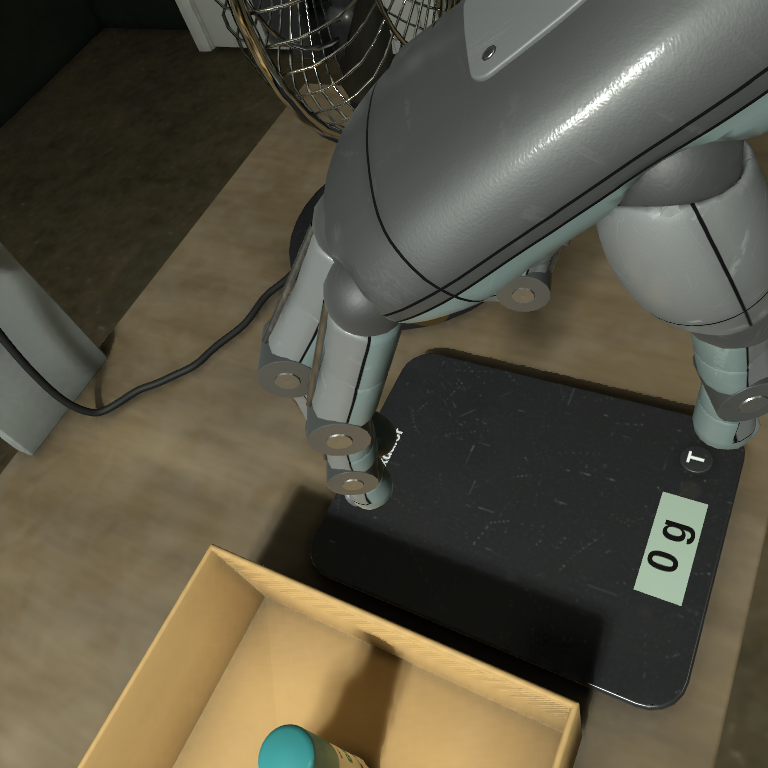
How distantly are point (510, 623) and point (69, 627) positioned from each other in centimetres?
28.7

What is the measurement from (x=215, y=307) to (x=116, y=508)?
187 millimetres

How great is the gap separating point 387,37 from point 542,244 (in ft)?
1.182

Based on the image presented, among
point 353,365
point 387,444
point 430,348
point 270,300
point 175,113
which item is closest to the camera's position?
point 353,365

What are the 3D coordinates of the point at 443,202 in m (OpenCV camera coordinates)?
(0.012, -0.035, 0.137)

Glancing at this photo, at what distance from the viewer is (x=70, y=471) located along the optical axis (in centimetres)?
53.8

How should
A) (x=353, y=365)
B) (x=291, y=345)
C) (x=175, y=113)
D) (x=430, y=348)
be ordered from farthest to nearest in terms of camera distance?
(x=175, y=113) > (x=430, y=348) > (x=291, y=345) > (x=353, y=365)

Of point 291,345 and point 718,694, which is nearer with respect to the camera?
point 291,345

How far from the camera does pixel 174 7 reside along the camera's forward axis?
2.412 meters

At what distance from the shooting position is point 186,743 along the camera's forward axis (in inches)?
15.75

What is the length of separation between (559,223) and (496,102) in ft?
0.083

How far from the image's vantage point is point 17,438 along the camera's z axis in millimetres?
539

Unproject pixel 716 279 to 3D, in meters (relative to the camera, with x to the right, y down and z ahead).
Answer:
(0.066, -0.021, 0.140)

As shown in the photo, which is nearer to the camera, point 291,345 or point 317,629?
point 291,345

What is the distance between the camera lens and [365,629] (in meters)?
0.370

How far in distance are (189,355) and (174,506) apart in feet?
0.446

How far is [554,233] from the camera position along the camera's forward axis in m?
0.138

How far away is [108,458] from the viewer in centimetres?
53.6

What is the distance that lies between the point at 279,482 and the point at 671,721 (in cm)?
27.2

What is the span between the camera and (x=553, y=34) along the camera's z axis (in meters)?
0.126

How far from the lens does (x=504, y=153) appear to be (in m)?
0.130

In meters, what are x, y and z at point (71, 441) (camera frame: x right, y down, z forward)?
(-0.245, 0.045, 0.555)

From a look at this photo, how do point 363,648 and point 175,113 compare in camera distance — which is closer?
point 363,648
